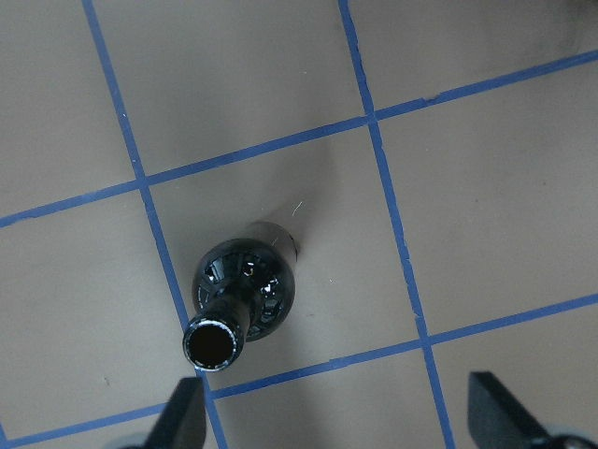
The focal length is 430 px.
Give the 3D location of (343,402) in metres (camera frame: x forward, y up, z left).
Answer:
(0.464, -0.195, -0.042)

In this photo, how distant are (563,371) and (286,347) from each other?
0.966ft

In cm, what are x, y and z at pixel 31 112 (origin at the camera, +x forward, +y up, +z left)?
(43.4, 11.0, 27.6)

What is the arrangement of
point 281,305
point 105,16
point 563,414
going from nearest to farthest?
point 281,305 → point 105,16 → point 563,414

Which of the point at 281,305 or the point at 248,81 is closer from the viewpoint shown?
the point at 281,305

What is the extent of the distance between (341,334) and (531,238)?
0.22 m

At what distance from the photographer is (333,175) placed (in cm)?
43.5

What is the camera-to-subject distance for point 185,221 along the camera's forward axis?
44.4cm

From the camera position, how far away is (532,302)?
44.6 cm

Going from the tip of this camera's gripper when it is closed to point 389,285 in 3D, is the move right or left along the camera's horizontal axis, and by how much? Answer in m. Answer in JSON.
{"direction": "right", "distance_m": 0.077}

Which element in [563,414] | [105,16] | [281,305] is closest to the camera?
[281,305]

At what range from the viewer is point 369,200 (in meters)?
0.44

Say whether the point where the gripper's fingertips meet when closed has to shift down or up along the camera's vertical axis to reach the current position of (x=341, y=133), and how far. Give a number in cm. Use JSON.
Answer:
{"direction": "up", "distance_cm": 14.8}

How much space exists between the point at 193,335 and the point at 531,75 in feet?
1.31

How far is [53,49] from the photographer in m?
0.43

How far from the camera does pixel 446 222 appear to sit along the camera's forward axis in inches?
17.24

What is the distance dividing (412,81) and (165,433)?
0.39 m

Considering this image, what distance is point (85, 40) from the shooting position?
0.42 meters

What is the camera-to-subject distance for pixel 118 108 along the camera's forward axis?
432 millimetres

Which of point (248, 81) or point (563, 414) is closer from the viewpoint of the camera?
point (248, 81)

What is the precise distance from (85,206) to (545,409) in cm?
53.0

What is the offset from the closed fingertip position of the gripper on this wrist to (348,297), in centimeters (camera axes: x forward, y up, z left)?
(29.0, -1.9, -3.5)

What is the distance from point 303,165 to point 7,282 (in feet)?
1.11

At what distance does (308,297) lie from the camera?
17.74 inches

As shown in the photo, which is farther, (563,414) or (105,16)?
(563,414)

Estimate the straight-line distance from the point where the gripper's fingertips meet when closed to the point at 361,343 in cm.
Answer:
30.8

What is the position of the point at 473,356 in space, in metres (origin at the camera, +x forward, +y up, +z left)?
(0.454, -0.142, -0.178)
